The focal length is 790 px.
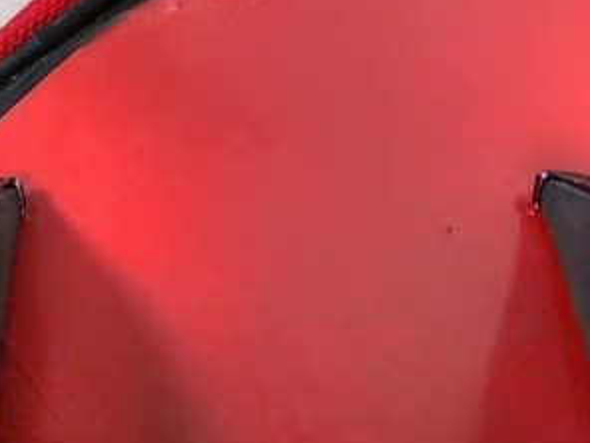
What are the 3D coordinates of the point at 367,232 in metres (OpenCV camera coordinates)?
(0.009, 0.001, 0.105)

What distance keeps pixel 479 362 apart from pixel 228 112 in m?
0.04

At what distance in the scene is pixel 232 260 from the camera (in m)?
0.10

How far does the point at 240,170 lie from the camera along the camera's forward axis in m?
0.11

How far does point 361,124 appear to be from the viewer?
11.1 cm

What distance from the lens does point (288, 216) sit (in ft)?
0.34

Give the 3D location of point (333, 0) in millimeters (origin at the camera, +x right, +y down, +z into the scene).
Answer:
(6, -33, 116)

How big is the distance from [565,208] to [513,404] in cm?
2.4

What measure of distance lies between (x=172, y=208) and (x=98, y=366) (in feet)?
0.07

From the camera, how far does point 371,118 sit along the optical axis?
0.11 m

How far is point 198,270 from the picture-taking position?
4.00 inches

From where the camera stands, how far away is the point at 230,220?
0.340 ft

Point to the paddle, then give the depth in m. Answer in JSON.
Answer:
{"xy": [367, 260], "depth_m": 0.104}

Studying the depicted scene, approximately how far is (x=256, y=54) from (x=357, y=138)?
1.9 cm

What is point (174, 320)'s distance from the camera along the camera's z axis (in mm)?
100
